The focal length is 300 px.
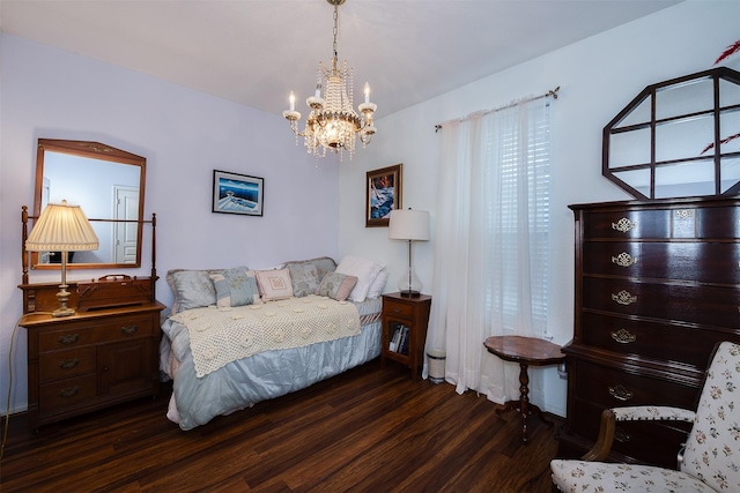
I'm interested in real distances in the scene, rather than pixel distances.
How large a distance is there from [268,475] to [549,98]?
3242 millimetres

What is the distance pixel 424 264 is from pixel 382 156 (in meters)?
1.45

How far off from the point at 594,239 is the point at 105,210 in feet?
12.1

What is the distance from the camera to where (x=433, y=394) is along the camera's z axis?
2.68 metres

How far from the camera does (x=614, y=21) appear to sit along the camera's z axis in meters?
2.06

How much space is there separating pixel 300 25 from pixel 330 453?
285 cm

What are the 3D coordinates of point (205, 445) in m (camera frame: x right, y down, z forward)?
(-1.07, 1.29, 1.97)

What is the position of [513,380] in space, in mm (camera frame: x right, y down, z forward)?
(1172, 1092, 2480)

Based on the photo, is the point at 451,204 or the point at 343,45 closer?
the point at 343,45

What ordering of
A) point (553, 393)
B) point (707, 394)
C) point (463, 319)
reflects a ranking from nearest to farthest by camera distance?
point (707, 394)
point (553, 393)
point (463, 319)

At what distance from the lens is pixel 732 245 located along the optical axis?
1.41 meters

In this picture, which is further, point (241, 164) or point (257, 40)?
point (241, 164)

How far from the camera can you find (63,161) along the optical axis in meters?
2.43

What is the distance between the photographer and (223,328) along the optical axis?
89.1 inches

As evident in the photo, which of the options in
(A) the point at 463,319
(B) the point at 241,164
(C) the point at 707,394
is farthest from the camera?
(B) the point at 241,164

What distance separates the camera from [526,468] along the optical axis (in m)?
1.79

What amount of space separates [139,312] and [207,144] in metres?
1.77

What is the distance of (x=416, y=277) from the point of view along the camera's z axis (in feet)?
10.5

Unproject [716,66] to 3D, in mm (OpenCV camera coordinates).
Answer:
(2036, -1060, 1791)

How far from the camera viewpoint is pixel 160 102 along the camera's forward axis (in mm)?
2895

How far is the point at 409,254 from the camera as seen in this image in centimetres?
322

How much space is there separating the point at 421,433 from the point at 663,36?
3069 mm

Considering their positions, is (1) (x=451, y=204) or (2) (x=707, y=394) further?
(1) (x=451, y=204)
